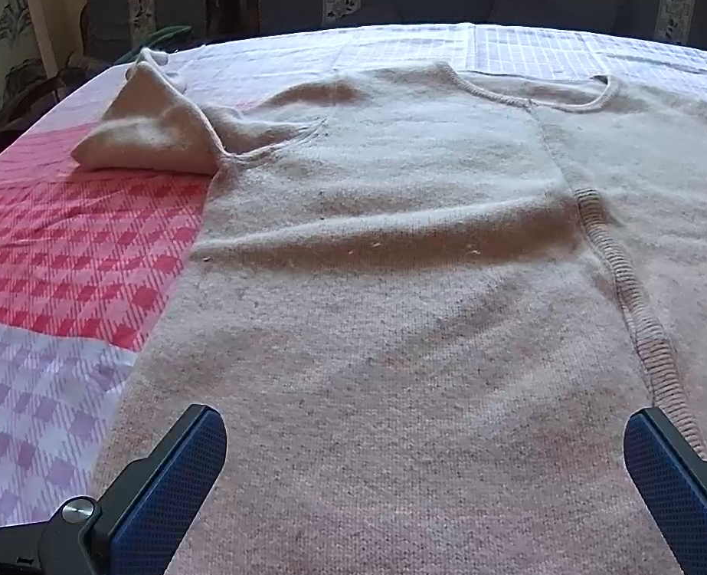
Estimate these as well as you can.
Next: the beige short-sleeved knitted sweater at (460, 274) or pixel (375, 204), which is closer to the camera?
the beige short-sleeved knitted sweater at (460, 274)
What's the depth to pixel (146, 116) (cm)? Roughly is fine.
37 cm
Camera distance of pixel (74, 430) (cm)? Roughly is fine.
19 cm
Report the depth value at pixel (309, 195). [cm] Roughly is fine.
29 cm
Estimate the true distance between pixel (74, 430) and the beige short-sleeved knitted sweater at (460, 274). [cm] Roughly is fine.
20 cm
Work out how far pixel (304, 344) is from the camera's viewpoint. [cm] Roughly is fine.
21 cm
